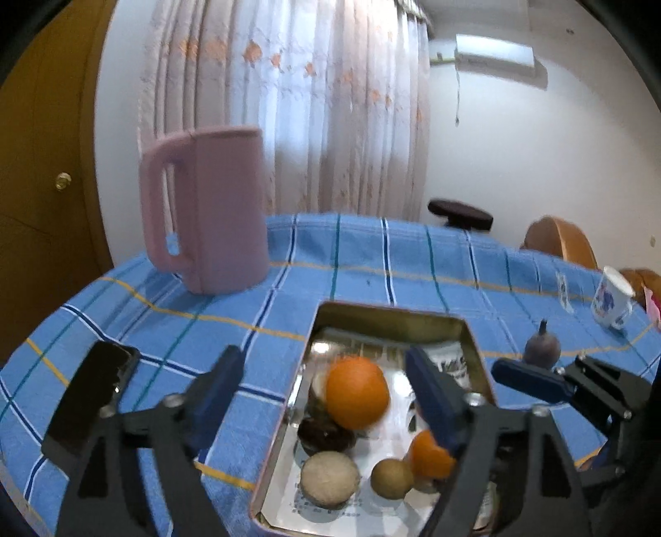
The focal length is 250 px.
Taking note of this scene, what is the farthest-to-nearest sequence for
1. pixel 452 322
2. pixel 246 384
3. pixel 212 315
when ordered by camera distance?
pixel 212 315 > pixel 452 322 > pixel 246 384

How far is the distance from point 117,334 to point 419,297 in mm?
392

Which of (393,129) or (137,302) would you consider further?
(393,129)

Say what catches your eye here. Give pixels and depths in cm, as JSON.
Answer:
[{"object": "tin tray", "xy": [388, 316], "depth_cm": 23.7}]

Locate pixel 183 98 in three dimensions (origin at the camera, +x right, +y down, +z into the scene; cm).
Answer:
(-46.8, -61.7, 57.9)

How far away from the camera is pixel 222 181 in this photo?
0.851 feet

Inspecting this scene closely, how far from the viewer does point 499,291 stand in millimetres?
348

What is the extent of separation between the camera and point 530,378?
0.340ft

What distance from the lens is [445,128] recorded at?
195.8 centimetres

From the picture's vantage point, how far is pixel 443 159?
2125mm

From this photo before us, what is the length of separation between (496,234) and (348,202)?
1.729 m

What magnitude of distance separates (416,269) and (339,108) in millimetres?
1222

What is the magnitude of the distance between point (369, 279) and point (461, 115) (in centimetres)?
253.0

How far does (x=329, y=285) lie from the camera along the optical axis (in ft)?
1.145

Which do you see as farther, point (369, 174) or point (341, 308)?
point (369, 174)

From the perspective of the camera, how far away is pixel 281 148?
41.85 inches

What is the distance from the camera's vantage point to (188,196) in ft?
0.836

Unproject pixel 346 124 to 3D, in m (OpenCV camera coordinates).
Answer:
(0.134, -0.903, 1.238)
